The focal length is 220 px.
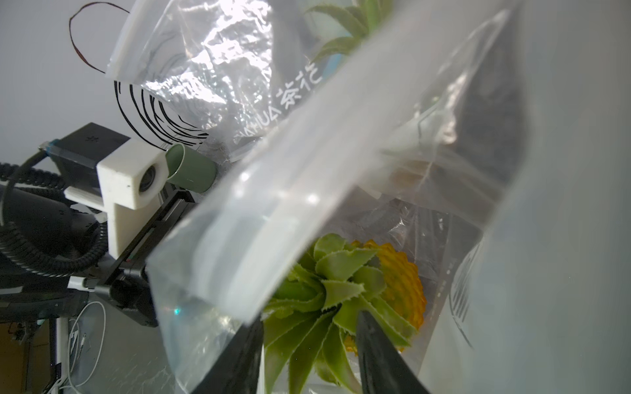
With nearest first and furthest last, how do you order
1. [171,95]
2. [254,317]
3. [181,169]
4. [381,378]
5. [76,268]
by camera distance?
[381,378] → [254,317] → [171,95] → [76,268] → [181,169]

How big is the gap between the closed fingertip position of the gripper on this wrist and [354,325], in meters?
0.040

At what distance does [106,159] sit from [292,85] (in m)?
0.113

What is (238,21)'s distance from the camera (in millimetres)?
113

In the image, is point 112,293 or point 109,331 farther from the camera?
point 109,331

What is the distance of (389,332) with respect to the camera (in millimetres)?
125

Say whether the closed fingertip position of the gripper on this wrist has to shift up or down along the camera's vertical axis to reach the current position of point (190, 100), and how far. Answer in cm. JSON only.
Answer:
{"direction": "up", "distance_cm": 10.9}

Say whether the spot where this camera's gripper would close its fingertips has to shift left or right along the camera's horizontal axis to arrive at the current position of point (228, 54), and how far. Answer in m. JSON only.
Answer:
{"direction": "left", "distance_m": 0.046}

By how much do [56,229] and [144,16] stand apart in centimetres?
16.4

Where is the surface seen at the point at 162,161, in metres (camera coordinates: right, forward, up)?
(-0.100, 0.151, 0.022)

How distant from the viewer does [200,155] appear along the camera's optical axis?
1.548 ft

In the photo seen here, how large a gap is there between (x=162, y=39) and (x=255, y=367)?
159 mm

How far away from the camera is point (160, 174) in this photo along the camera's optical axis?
15.5cm

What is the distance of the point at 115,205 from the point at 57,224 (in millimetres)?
80

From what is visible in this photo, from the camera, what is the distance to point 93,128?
0.131 meters

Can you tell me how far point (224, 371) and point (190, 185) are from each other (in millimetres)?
470

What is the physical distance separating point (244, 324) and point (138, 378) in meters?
0.537

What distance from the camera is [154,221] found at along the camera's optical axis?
7.25 inches

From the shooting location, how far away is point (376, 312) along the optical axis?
0.130 m

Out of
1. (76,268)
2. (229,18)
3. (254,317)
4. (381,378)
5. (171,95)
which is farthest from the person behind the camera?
(76,268)

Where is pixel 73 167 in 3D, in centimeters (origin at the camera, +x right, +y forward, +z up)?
(-13.2, 12.3, 1.5)

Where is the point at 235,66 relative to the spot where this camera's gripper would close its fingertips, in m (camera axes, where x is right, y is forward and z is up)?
(-0.043, 0.032, 0.120)

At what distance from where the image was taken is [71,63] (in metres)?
0.403

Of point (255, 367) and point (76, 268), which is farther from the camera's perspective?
point (76, 268)

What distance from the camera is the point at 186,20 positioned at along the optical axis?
0.376 ft

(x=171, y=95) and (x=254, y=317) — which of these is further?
(x=171, y=95)

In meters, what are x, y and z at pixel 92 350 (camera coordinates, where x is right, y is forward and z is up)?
(-0.504, 0.512, -0.336)
